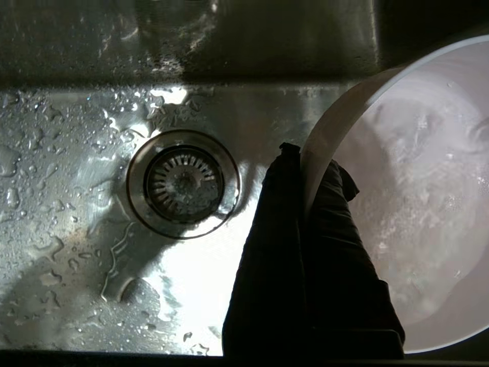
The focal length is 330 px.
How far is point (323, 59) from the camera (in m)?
0.327
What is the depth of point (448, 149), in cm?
16.3
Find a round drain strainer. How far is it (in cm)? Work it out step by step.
Position in the image: (183, 177)
Edge pixels: (127, 184), (238, 184)
Apparent span = 238 - 127 = 111 px
True span ≈ 11.2 cm
Distance = focal length * true span / apparent span = 330 * 11.2 / 111 = 33.3 cm
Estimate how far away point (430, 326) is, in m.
0.158
